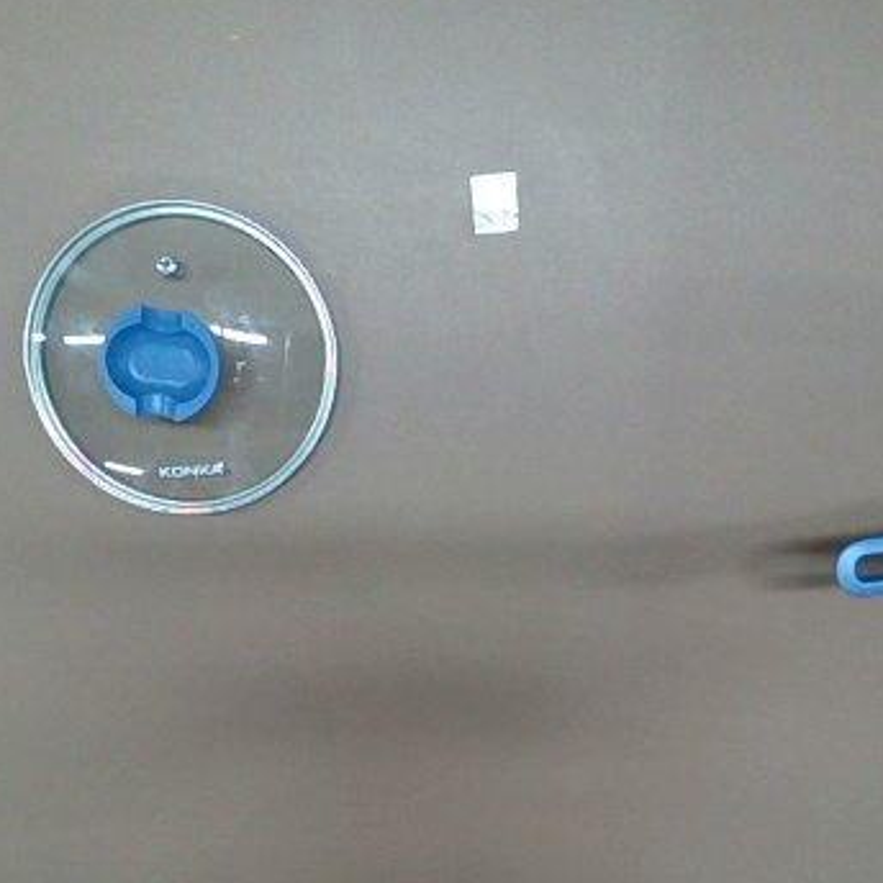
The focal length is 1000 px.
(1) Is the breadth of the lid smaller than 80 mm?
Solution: no
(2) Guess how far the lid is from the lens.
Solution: about 512 mm
